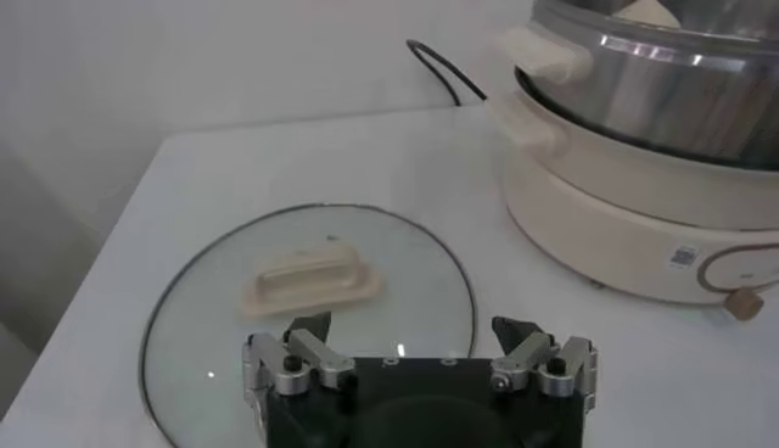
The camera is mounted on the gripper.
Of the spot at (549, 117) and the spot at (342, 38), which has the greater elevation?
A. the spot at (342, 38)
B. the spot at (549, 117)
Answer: B. the spot at (549, 117)
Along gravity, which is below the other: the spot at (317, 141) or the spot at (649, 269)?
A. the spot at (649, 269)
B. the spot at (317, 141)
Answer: B. the spot at (317, 141)
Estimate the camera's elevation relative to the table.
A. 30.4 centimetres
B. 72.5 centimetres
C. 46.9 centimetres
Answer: A. 30.4 centimetres
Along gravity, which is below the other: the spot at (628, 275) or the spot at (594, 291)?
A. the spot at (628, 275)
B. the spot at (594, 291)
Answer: B. the spot at (594, 291)
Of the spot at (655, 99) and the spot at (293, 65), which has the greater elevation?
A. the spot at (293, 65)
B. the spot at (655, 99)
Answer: B. the spot at (655, 99)
